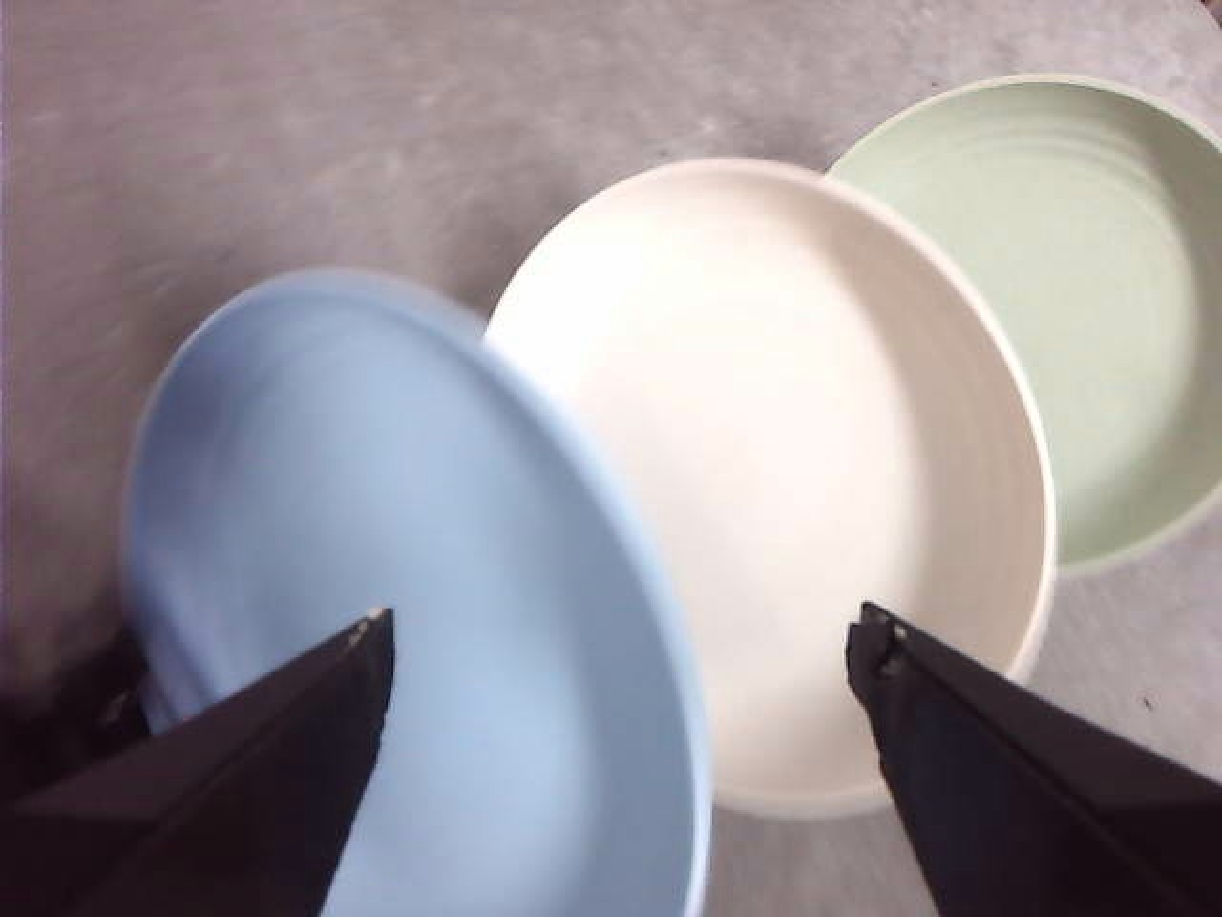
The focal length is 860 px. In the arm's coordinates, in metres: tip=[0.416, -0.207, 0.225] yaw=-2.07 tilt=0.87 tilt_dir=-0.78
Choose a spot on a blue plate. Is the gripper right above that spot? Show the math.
Blue plate: pixel (384, 575)
Spot straight below the gripper: (501, 741)
Gap right in the picture ~ -0.033 m
Gap up in the picture ~ 0.042 m
Picture right, in the arm's axes = (cos(yaw), sin(yaw)) = (cos(-2.07), sin(-2.07)) = (-0.479, -0.878)
Picture up, in the arm's axes = (-sin(yaw), cos(yaw)) = (0.878, -0.479)
Move = gap right * picture right + gap up * picture up = -0.033 * (-0.479, -0.878) + 0.042 * (0.878, -0.479) = (0.053, 0.009) m
Goal = tip + move = (0.416, -0.207) + (0.053, 0.009) = (0.469, -0.198) m
Distance to move = sqrt(0.053**2 + 0.009**2) = 0.054 m
Lined up (within 0.02 m)? 0.054 >= 0.02, so no
